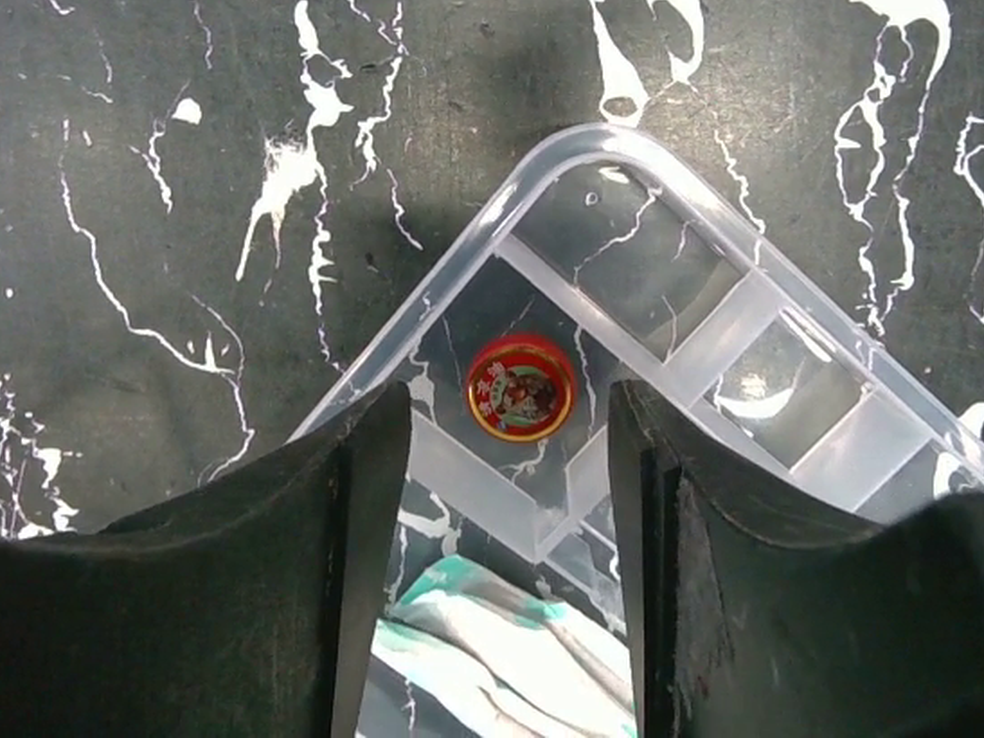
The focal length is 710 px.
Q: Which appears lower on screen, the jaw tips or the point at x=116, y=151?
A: The jaw tips.
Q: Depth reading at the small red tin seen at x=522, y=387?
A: Approx. 6.5 inches.
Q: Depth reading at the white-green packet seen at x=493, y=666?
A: Approx. 7.6 inches.
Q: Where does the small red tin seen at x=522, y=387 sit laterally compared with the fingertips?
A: Right by 0.1 inches.
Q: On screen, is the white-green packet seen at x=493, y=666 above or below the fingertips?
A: Below.
